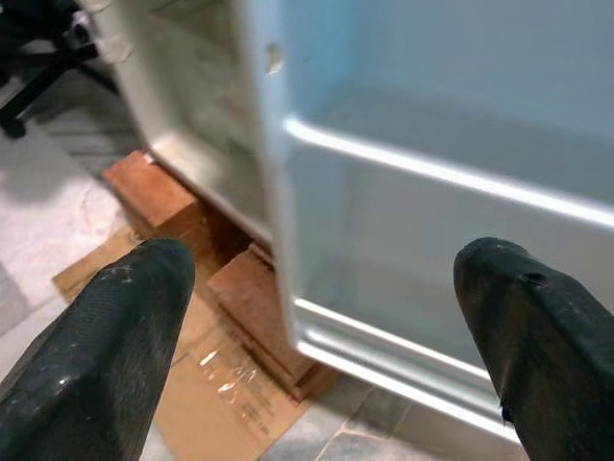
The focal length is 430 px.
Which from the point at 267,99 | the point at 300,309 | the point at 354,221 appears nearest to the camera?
the point at 267,99

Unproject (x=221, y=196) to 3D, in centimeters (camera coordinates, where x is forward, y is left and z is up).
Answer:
(73.2, 14.8, 5.8)

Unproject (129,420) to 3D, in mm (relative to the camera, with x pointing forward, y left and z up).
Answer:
(68, 29, -31)

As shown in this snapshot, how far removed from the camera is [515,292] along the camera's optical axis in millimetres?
75

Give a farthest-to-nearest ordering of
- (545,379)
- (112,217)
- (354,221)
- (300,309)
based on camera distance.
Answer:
1. (112,217)
2. (300,309)
3. (354,221)
4. (545,379)

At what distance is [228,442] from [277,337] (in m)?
0.242

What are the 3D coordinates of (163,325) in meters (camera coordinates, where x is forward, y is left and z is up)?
(0.080, 0.027, -0.018)

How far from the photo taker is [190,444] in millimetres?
725

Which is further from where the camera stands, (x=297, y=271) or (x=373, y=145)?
(x=297, y=271)

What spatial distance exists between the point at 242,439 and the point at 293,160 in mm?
611

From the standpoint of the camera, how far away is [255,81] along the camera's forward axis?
245 millimetres

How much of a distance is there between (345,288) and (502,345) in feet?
1.199

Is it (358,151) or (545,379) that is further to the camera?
(358,151)

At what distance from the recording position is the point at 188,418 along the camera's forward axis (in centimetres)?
75.0

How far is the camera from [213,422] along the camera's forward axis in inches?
29.31

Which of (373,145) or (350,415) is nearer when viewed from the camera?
(373,145)

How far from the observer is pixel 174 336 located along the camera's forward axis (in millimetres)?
90

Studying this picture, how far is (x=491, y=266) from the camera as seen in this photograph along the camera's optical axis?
8.5cm

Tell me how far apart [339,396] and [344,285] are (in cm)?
41.3

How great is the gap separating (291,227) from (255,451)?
20.92 inches

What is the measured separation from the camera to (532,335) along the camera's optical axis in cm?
7.0

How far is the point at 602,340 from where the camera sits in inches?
2.36

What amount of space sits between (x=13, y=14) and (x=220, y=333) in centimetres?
77.6
